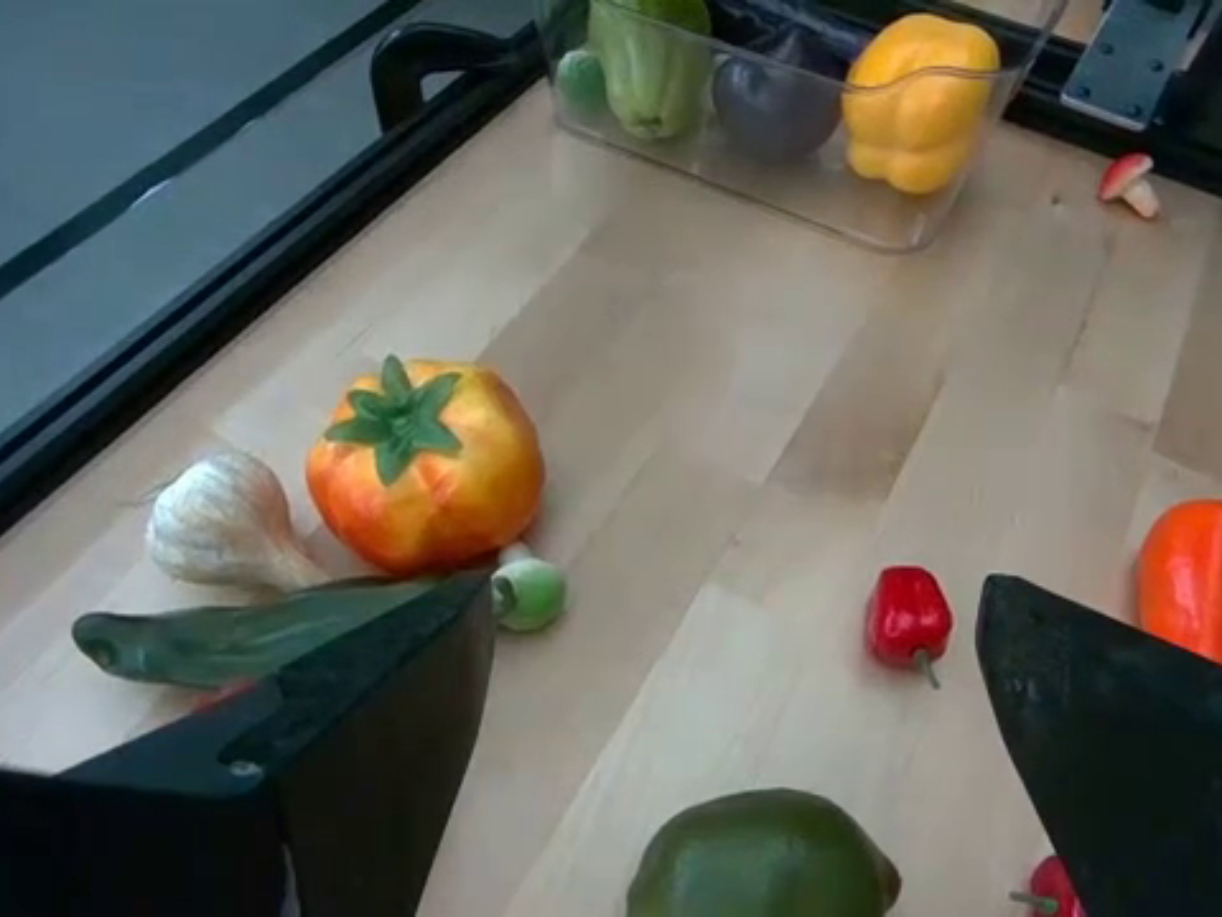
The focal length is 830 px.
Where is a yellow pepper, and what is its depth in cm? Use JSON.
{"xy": [912, 113], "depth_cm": 39.6}
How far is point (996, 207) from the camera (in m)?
0.45
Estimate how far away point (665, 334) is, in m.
0.39
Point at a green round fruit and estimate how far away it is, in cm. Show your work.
Pixel: (759, 854)
Edge pixels: (645, 853), (879, 853)
Apparent size = 879 - 645 = 234 px
Real size ~ 6.6 cm
Depth = focal length * real size / apparent size = 830 * 6.6 / 234 = 23.4 cm
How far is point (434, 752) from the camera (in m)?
0.09
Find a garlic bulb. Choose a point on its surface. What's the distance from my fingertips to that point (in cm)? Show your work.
Where the fingertips would meet: pixel (746, 612), depth ~ 11.0 cm
Garlic bulb: pixel (222, 543), depth ~ 28.1 cm
Forward = object depth - fingertip depth = 28.1 - 11.0 = 17.1 cm
Right of the fingertips ~ -16.3 cm
Down from the fingertips ~ 0.7 cm
Total distance = sqrt(forward**2 + right**2 + down**2) = sqrt(17.1**2 + (-16.3)**2 + 0.7**2) = 23.6 cm
